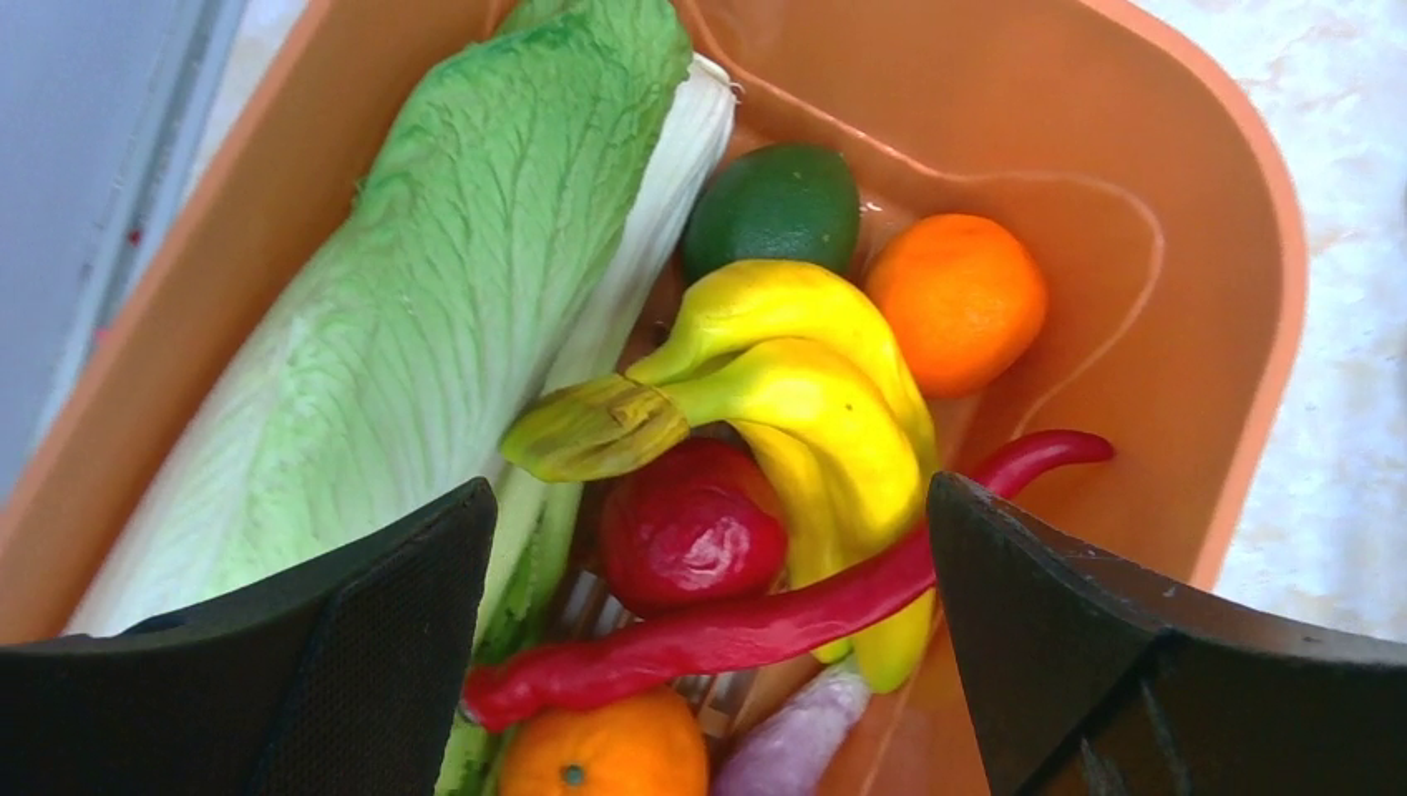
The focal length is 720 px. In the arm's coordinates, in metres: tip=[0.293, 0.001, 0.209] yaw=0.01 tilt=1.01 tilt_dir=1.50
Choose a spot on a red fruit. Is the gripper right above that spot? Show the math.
Red fruit: pixel (689, 529)
Going straight down, the gripper lands at: (677, 492)
Gap right in the image ≈ 0.004 m
Gap up in the image ≈ -0.013 m
Image right, in the arm's axes = (cos(yaw), sin(yaw)) = (cos(0.01), sin(0.01)) = (1.000, 0.010)
Image up, in the arm's axes = (-sin(yaw), cos(yaw)) = (-0.010, 1.000)
Move = gap right × image right + gap up × image up = 0.004 × (1.000, 0.010) + (-0.013) × (-0.010, 1.000) = (0.004, -0.013) m
Goal = tip + move = (0.293, 0.001) + (0.004, -0.013) = (0.297, -0.012) m
Distance to move = √(0.004² + (-0.013)²) = 0.014 m
Lined up (within 0.02 m)? 0.014 < 0.02, so yes
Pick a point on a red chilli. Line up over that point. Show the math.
Red chilli: pixel (780, 622)
Going straight down, the gripper lands at: (677, 492)
Gap right in the image ≈ 0.035 m
Gap up in the image ≈ -0.043 m
Image right, in the arm's axes = (cos(yaw), sin(yaw)) = (cos(0.01), sin(0.01)) = (1.000, 0.010)
Image up, in the arm's axes = (-sin(yaw), cos(yaw)) = (-0.010, 1.000)
Move = gap right × image right + gap up × image up = 0.035 × (1.000, 0.010) + (-0.043) × (-0.010, 1.000) = (0.035, -0.043) m
Goal = tip + move = (0.293, 0.001) + (0.035, -0.043) = (0.328, -0.042) m
Distance to move = √(0.035² + (-0.043)²) = 0.055 m
Already lined up (within 0.02 m)? 0.055 ≥ 0.02, so no
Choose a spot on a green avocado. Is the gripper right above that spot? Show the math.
Green avocado: pixel (778, 203)
Going straight down, the gripper lands at: (677, 492)
Gap right in the image ≈ 0.037 m
Gap up in the image ≈ 0.109 m
Image right, in the arm's axes = (cos(yaw), sin(yaw)) = (cos(0.01), sin(0.01)) = (1.000, 0.010)
Image up, in the arm's axes = (-sin(yaw), cos(yaw)) = (-0.010, 1.000)
Move = gap right × image right + gap up × image up = 0.037 × (1.000, 0.010) + 0.109 × (-0.010, 1.000) = (0.036, 0.109) m
Goal = tip + move = (0.293, 0.001) + (0.036, 0.109) = (0.329, 0.110) m
Distance to move = √(0.036² + 0.109²) = 0.115 m
Lined up (within 0.02 m)? 0.115 ≥ 0.02, so no
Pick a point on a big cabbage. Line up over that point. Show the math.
Big cabbage: pixel (448, 282)
Going straight down, the gripper lands at: (677, 492)
Gap right in the image ≈ -0.066 m
Gap up in the image ≈ 0.056 m
Image right, in the arm's axes = (cos(yaw), sin(yaw)) = (cos(0.01), sin(0.01)) = (1.000, 0.010)
Image up, in the arm's axes = (-sin(yaw), cos(yaw)) = (-0.010, 1.000)
Move = gap right × image right + gap up × image up = -0.066 × (1.000, 0.010) + 0.056 × (-0.010, 1.000) = (-0.067, 0.055) m
Goal = tip + move = (0.293, 0.001) + (-0.067, 0.055) = (0.226, 0.056) m
Distance to move = √((-0.067)² + 0.055²) = 0.087 m
Already lined up (within 0.02 m)? 0.087 ≥ 0.02, so no
